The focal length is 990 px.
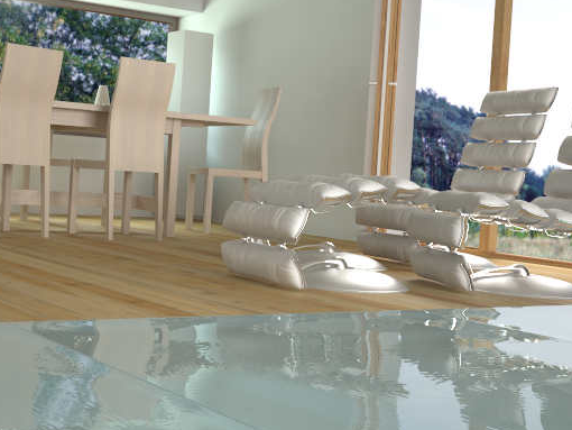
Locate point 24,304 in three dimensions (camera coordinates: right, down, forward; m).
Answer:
(-0.74, 0.26, 2.78)

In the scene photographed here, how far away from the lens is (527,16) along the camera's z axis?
236 inches

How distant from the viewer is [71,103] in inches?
216

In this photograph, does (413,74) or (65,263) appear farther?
(413,74)

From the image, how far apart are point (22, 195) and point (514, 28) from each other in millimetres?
3133

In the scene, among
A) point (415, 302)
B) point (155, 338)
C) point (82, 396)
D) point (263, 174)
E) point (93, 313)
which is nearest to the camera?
point (82, 396)

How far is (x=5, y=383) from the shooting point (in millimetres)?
1784

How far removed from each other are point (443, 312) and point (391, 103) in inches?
149

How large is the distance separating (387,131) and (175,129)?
1.60m

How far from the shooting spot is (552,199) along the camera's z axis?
4.33 meters

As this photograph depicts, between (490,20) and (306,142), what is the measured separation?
51.2 ft

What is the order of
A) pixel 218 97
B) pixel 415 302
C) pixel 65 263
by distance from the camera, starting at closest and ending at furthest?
pixel 415 302 < pixel 65 263 < pixel 218 97

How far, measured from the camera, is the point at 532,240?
5.94m

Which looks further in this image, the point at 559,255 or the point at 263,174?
the point at 263,174

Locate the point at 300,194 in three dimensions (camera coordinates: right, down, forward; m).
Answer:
(0.05, -0.08, 3.72)

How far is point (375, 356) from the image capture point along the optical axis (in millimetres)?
2378

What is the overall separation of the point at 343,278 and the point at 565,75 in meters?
2.64

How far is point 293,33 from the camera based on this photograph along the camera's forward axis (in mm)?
7531

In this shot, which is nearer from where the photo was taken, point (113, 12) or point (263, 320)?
point (263, 320)

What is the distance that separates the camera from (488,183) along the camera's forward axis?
5.44 meters

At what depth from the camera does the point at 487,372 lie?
7.51 feet

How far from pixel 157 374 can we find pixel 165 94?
380 cm

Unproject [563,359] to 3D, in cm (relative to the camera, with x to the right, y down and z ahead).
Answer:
(68, 36, 254)
